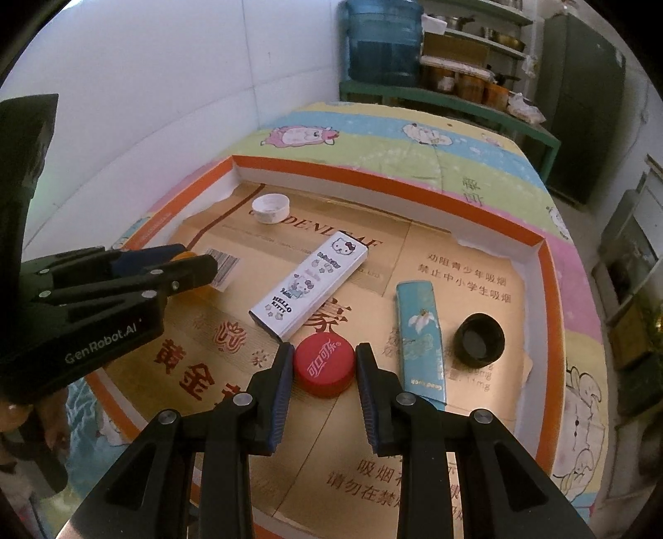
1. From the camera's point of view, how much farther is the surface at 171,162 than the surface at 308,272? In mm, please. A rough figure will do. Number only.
119
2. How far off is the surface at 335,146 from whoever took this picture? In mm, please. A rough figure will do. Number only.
305
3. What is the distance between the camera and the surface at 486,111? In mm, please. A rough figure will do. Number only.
570
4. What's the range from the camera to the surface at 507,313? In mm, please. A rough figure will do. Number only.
140
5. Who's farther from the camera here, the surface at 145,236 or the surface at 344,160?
surface at 344,160
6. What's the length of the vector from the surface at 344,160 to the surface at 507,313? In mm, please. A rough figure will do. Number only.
234
